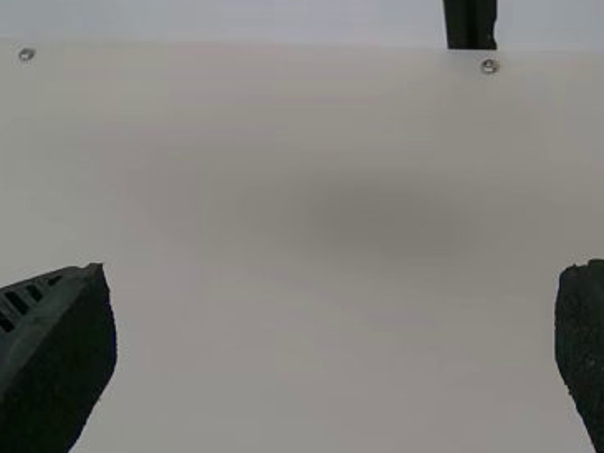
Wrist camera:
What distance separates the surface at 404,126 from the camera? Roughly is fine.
I'd estimate 50 centimeters.

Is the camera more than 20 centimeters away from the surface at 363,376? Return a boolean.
true

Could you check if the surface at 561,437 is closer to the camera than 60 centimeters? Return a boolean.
true

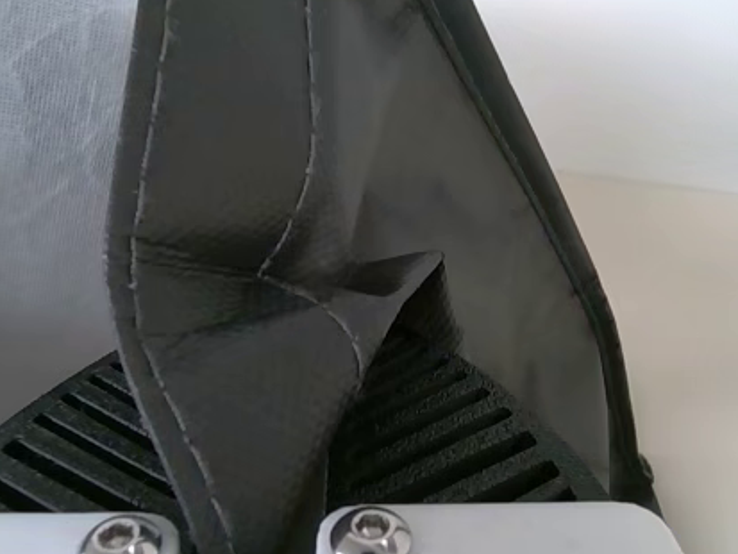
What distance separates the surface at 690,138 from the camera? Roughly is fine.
I'd estimate 43 centimeters.

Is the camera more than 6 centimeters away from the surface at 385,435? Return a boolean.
true

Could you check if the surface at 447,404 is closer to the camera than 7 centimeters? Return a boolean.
false

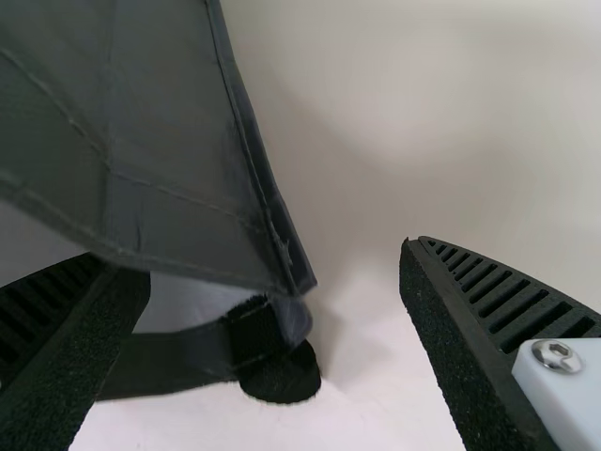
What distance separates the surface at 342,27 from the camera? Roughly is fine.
I'd estimate 23 centimeters.

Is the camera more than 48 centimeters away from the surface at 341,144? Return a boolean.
false

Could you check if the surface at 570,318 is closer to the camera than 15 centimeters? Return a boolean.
true

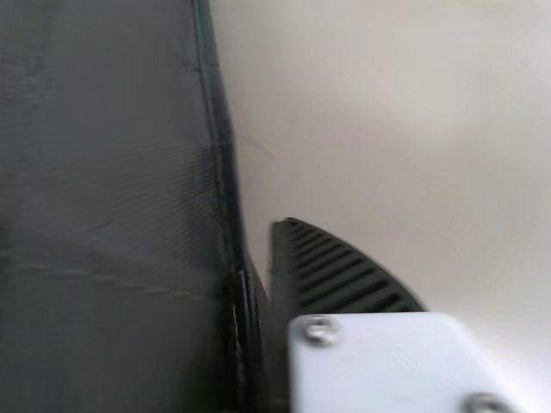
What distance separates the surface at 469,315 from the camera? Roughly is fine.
I'd estimate 14 centimeters.

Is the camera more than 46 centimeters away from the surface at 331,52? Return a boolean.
false

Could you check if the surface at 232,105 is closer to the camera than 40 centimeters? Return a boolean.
true

